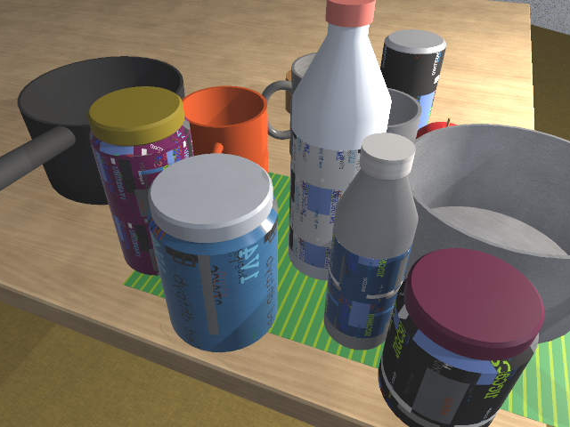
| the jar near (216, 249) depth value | 11.0 inches |
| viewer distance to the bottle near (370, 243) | 11.2 inches |
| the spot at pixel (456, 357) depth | 9.9 inches |
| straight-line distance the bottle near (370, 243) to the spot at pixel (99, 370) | 49.2 inches |
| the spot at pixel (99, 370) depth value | 51.3 inches |
